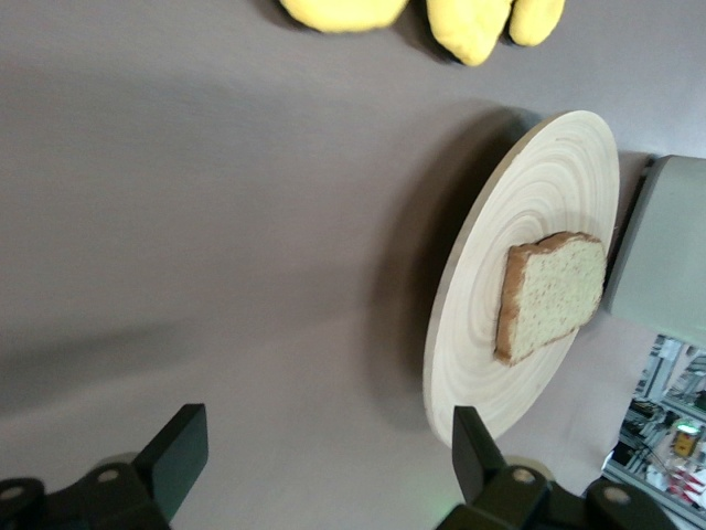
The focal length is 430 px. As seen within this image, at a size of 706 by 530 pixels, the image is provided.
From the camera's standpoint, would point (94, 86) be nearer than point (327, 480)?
Yes

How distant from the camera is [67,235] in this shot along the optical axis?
15.4cm

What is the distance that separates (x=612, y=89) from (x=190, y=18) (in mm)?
440

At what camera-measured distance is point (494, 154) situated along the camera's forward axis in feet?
1.074

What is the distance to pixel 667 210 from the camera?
22.49 inches

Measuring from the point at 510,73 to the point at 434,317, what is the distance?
18.6cm

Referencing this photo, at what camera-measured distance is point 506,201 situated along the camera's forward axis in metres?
0.320

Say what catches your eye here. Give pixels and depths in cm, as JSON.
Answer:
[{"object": "plate", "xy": [530, 221], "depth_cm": 36.9}]

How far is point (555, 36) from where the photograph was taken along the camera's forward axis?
0.332 meters

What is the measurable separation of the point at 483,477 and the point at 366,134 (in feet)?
0.591

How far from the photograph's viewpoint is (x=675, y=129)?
64.4cm

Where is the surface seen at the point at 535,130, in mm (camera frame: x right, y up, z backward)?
(116, 90, -276)

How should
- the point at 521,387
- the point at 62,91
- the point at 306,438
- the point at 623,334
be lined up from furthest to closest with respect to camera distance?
1. the point at 623,334
2. the point at 521,387
3. the point at 306,438
4. the point at 62,91

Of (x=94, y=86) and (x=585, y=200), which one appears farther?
(x=585, y=200)

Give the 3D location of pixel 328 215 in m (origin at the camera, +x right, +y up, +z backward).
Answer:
(-0.015, 0.029, -0.234)

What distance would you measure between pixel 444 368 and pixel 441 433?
0.165 ft

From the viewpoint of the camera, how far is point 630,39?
1.404ft

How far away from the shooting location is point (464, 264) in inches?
11.45
